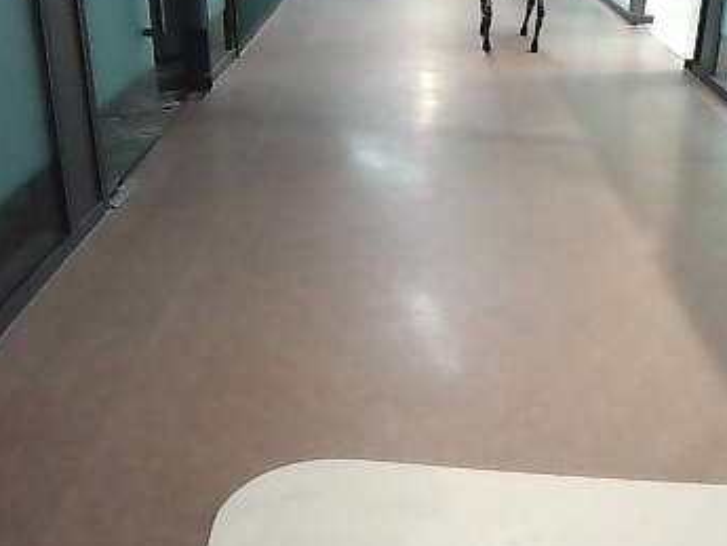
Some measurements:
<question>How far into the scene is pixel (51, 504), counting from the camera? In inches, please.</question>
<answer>65 inches</answer>
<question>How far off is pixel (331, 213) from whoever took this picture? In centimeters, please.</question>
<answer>290 centimeters</answer>
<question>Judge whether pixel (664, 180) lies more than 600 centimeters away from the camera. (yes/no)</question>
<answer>No</answer>
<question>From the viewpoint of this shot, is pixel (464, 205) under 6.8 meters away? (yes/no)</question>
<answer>Yes</answer>
